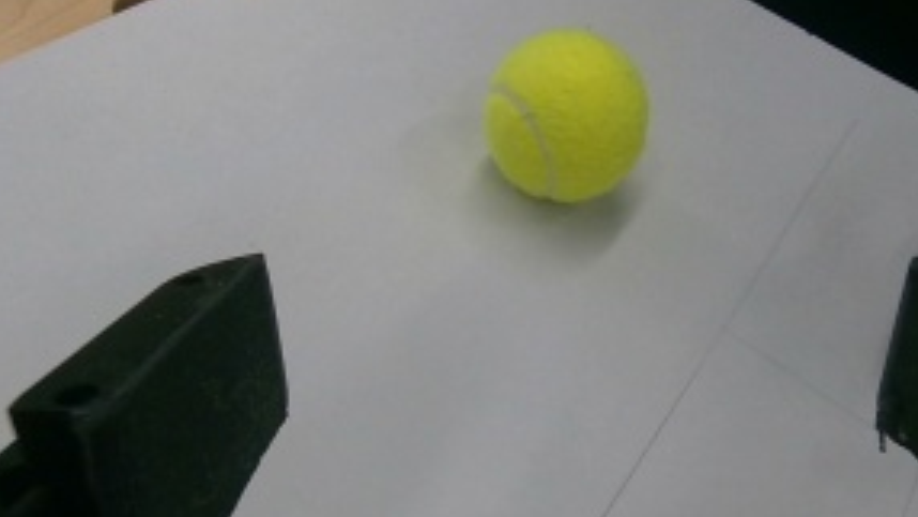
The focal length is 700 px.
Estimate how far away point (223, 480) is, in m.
0.082
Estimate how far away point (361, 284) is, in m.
0.260
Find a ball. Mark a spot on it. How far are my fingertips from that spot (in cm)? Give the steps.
Where the fingertips would meet: pixel (569, 319), depth: about 10.8 cm
Ball: pixel (566, 117), depth: about 25.6 cm
Forward = object depth - fingertip depth = 25.6 - 10.8 = 14.8 cm
Right of the fingertips: about 0.6 cm
Down from the fingertips: about -8.1 cm
Straight-line distance = sqrt(forward^2 + right^2 + down^2) = sqrt(14.8^2 + 0.6^2 + (-8.1)^2) = 16.9 cm
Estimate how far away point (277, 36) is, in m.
0.326
